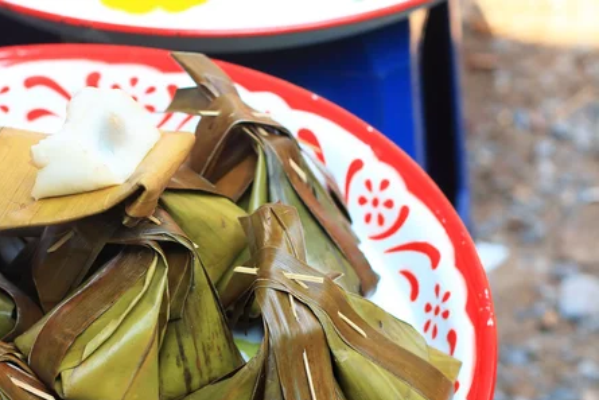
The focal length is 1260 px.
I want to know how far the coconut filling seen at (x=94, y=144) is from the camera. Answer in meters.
I'd estimate 0.439 m.
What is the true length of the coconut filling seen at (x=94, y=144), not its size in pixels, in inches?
I'd put the coconut filling seen at (x=94, y=144) at 1.9 in.
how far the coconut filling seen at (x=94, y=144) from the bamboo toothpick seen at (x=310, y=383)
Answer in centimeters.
~11.3 cm
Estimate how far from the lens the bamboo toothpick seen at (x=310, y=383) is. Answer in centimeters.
Estimated at 44.4 cm.
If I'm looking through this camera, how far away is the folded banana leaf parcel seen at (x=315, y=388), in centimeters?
Estimated at 44.5 cm.
